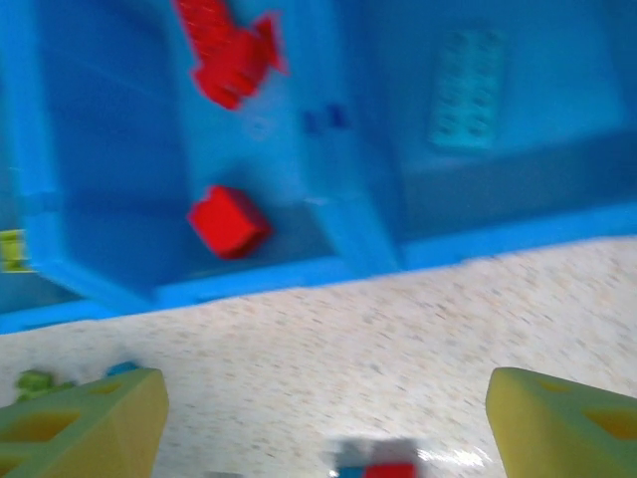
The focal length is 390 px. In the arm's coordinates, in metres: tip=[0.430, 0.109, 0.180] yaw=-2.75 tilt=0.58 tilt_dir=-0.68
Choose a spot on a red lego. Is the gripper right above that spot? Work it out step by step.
Red lego: at (229, 223)
Where the gripper would land: (403, 307)
Error right in the picture ≈ -0.104 m
Error up in the picture ≈ 0.055 m
Picture right, in the arm's axes = (cos(yaw), sin(yaw)) = (cos(-2.75), sin(-2.75)) = (-0.924, -0.382)
Picture up, in the arm's axes = (-sin(yaw), cos(yaw)) = (0.382, -0.924)
Move = error right × picture right + error up × picture up = -0.104 × (-0.924, -0.382) + 0.055 × (0.382, -0.924) = (0.117, -0.011) m
New position = tip + move = (0.430, 0.109) + (0.117, -0.011) = (0.547, 0.098) m
Length of the move = √(0.117² + (-0.011)²) = 0.118 m
Lined up (within 0.02 m)? 0.118 ≥ 0.02, so no
